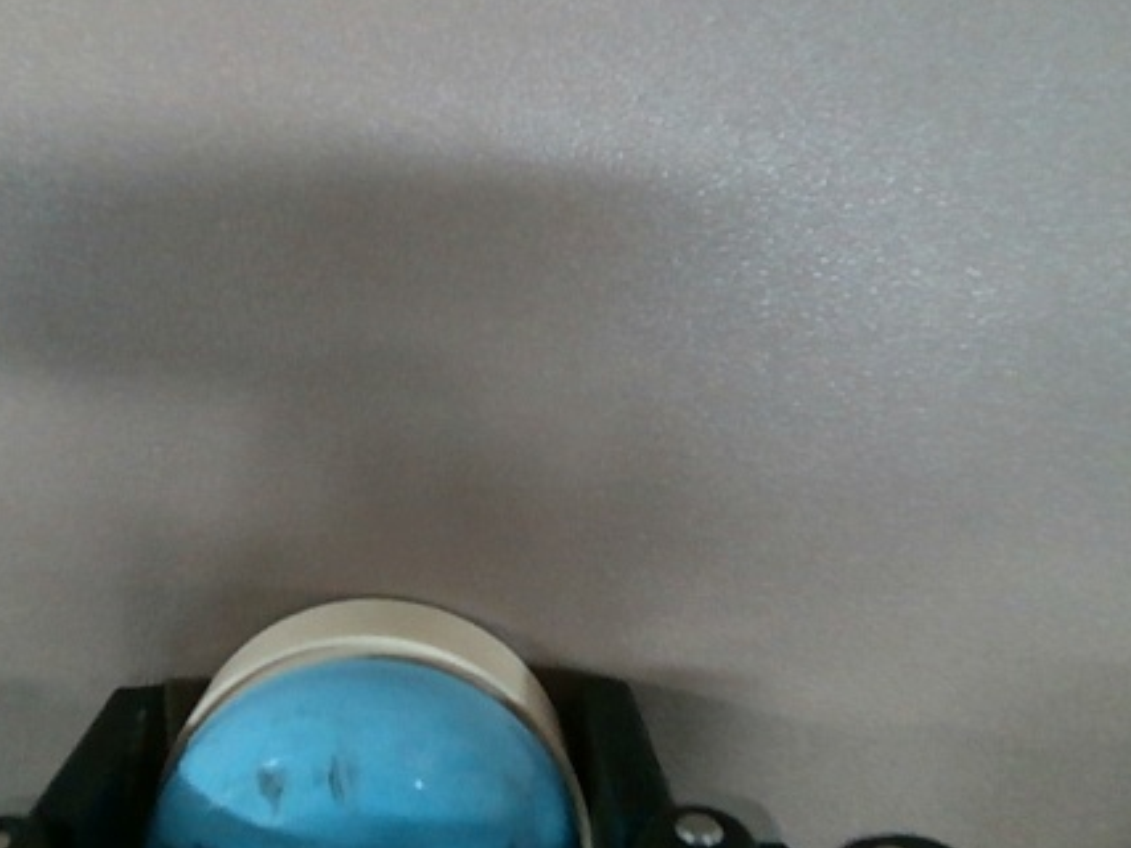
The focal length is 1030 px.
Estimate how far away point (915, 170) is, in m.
0.138
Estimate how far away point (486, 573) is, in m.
0.149
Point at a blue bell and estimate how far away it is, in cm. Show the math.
Position in the image: (372, 828)
Endpoints: (162, 792), (581, 792)
Size in pixels = 581 - 162 = 419 px
Physical size: about 5.2 cm
Distance from the camera = focal length * physical size / size in pixels = 1030 * 5.2 / 419 = 12.8 cm
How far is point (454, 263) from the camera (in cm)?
14.4
